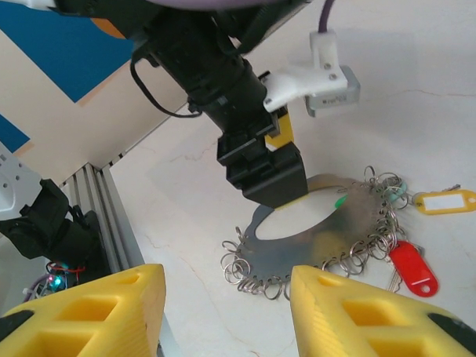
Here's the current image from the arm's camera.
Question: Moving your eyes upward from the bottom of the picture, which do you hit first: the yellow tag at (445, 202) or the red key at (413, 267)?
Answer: the red key

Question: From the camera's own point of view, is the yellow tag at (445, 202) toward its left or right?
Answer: right

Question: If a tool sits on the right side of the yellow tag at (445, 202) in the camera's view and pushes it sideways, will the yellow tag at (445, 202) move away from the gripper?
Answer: no

